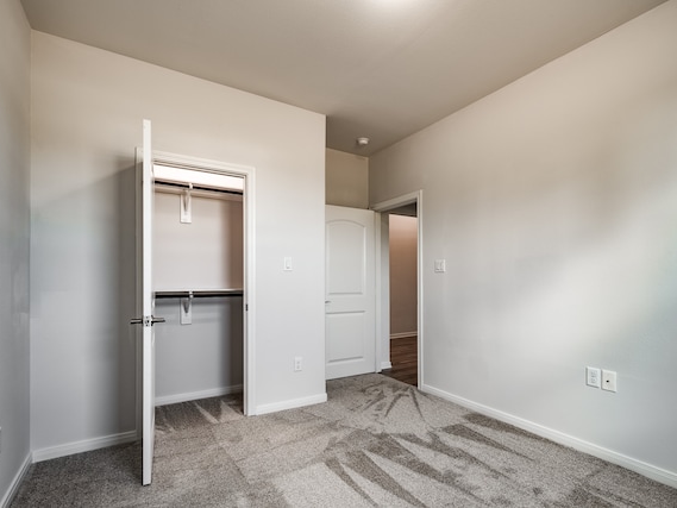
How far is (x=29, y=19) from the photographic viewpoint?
7.41 feet

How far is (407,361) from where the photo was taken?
16.0ft

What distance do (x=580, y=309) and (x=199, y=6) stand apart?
115 inches

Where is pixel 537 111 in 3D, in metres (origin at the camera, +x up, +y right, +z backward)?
(1.05, 1.47, -2.65)

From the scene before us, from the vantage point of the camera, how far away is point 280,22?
2204 mm

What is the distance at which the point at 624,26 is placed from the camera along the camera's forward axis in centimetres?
213

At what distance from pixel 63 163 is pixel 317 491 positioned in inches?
98.3

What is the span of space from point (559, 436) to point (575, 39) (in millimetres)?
2587

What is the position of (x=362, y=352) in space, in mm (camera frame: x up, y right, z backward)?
(-1146, 285, -4269)

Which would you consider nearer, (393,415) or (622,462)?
(622,462)

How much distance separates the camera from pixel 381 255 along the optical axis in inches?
177

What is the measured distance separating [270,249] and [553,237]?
2.16 m

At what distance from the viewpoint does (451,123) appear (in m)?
3.39

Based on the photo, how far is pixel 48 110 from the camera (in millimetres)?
2402

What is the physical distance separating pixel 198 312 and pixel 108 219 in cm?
125

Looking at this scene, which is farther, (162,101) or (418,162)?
(418,162)

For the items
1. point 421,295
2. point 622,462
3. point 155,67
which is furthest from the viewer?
point 421,295

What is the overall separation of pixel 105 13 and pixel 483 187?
9.29ft

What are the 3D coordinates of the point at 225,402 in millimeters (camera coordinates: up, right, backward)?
(-1315, -992, -3303)

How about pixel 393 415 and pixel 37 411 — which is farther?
pixel 393 415

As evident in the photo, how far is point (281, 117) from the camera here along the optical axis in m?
3.23

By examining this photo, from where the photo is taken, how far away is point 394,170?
4148 millimetres

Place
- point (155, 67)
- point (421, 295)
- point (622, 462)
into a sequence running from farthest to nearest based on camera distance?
point (421, 295)
point (155, 67)
point (622, 462)
